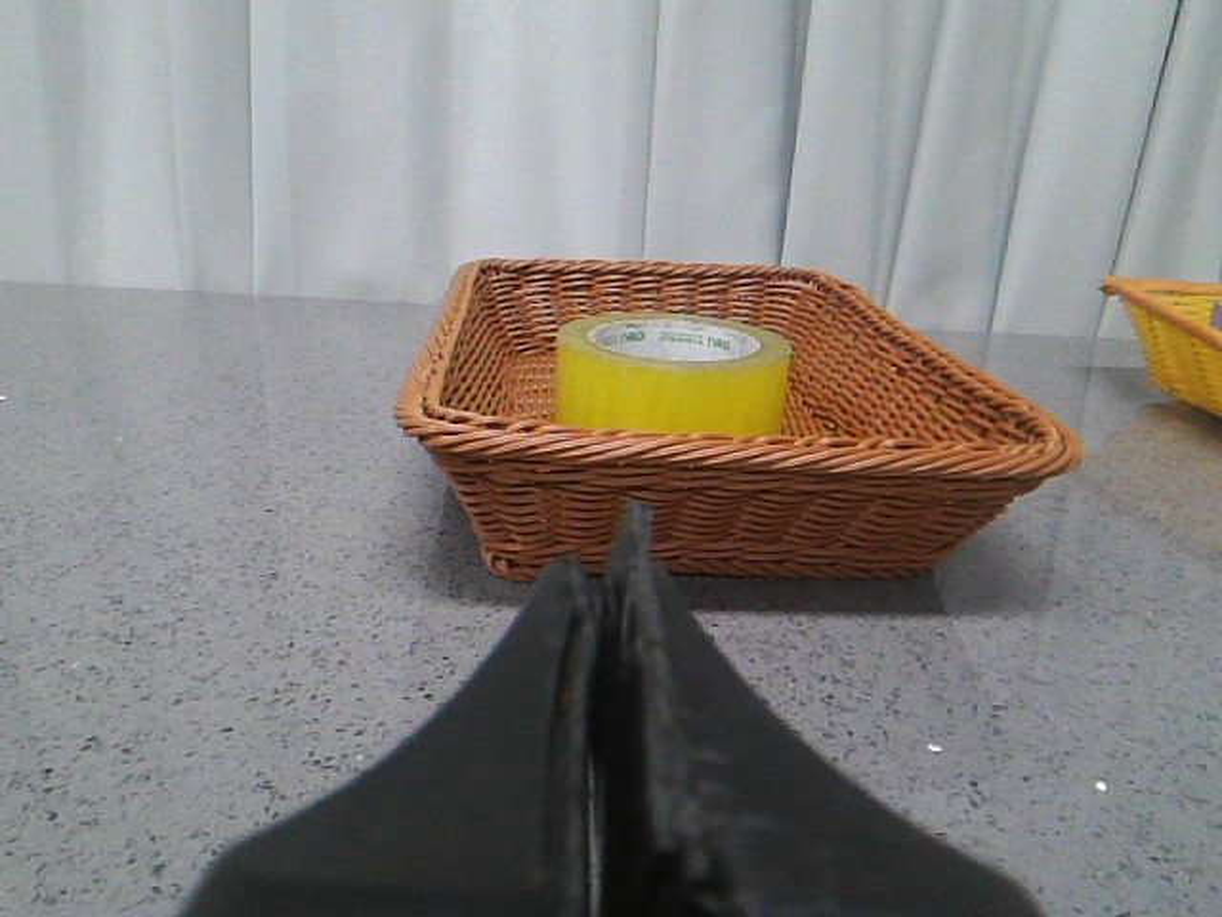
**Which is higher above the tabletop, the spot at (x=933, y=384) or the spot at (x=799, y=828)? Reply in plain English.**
The spot at (x=799, y=828) is higher.

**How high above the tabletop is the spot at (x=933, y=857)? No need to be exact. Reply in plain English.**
Its height is 124 mm.

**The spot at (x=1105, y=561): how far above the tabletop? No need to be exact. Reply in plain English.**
It's 0 mm up.

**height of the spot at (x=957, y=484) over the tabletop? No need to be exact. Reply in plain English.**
Its height is 55 mm.

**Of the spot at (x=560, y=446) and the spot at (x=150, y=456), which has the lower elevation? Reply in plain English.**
It's the spot at (x=150, y=456).

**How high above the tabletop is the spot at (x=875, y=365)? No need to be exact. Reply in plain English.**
It's 48 mm up.

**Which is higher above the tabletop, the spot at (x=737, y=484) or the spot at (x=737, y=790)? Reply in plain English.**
It's the spot at (x=737, y=790).

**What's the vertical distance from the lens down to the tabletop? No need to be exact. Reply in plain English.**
It's 170 mm up.

